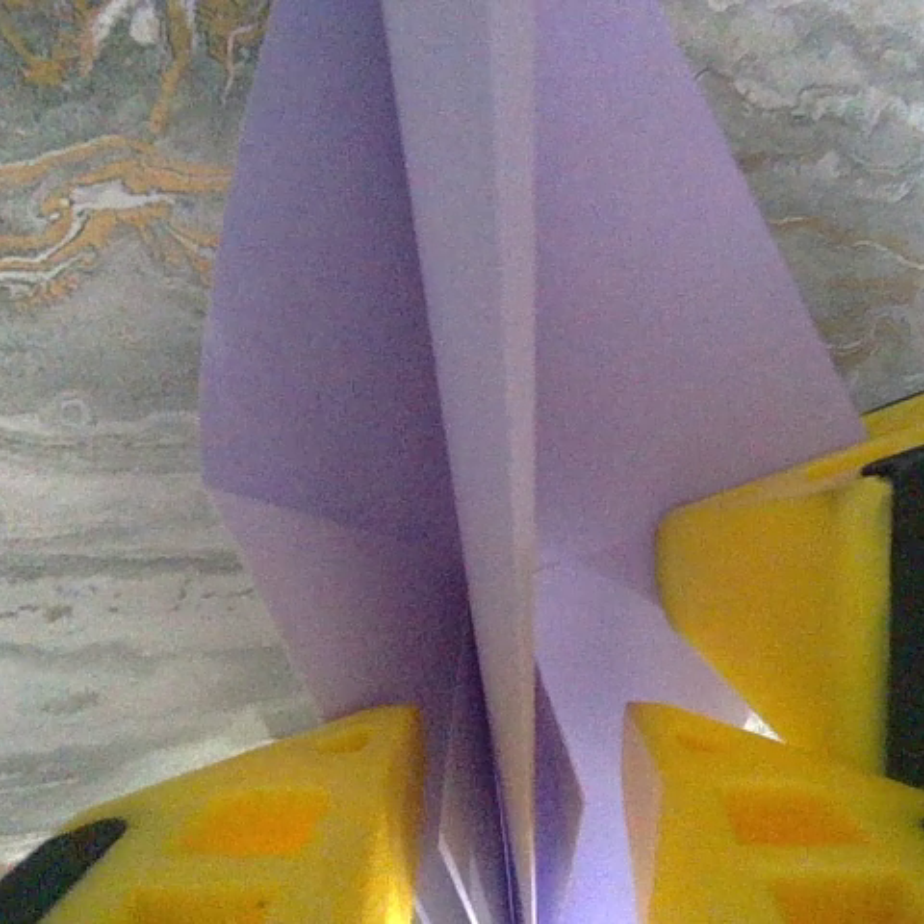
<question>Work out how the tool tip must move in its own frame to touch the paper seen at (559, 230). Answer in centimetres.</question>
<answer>0.6 right, then 5.4 up, then 5.1 forward</answer>
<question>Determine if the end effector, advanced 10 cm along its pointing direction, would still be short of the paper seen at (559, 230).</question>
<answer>No.</answer>
